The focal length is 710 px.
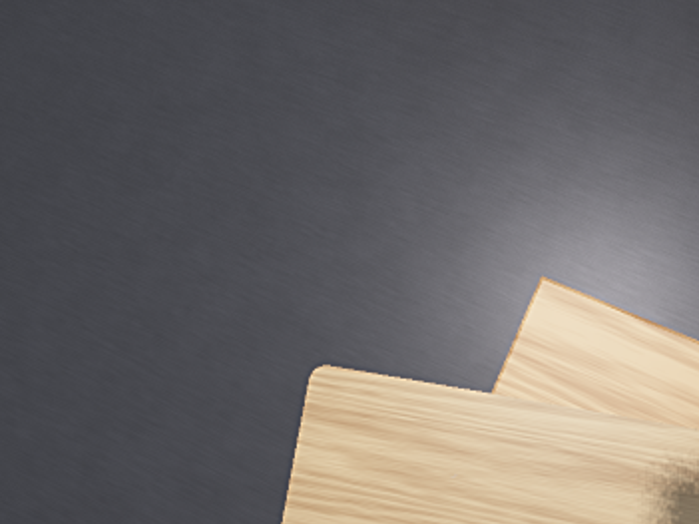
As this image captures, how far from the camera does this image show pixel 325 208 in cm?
121.5

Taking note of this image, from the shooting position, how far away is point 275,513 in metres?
1.167

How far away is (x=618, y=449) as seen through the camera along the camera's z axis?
1.215 ft

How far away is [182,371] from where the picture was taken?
126.7 cm

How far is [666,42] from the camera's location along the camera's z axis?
1038 millimetres
